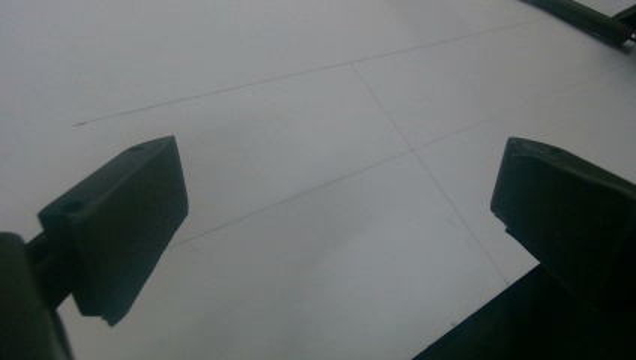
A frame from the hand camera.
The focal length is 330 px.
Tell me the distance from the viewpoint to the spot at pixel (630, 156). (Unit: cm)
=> It's 29.4 cm away.
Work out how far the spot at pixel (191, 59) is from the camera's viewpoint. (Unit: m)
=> 0.234 m or so.
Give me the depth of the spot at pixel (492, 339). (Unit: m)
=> About 0.183 m from the camera.
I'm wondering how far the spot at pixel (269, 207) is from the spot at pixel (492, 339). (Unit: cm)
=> Just about 14.8 cm.
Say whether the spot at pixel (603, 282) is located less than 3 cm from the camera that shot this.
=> no
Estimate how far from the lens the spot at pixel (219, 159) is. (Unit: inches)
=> I'd say 7.9 in.
